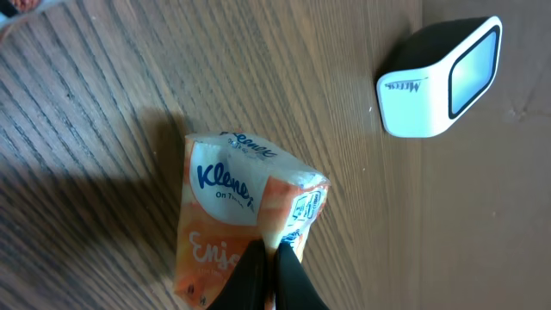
Input: How far off is pixel (295, 269) from whoever took this picture?
A: 7.1 centimeters
B: 2.5 centimeters
C: 1.5 centimeters
D: 4.3 centimeters
Output: A: 7.1 centimeters
Input: how far behind pixel (291, 294), depth-wise, is pixel (147, 127)?
A: 9.6 centimeters
B: 2.6 centimeters
C: 6.2 centimeters
D: 4.1 centimeters
Output: C: 6.2 centimeters
Input: What's the range from the camera to pixel (336, 118)?
A: 24.2 centimeters
B: 16.9 centimeters
Output: A: 24.2 centimeters
Input: Q: distance between pixel (71, 108) and pixel (336, 118)?
A: 126.4 centimeters
B: 35.9 centimeters
C: 19.1 centimeters
D: 67.3 centimeters
Output: C: 19.1 centimeters
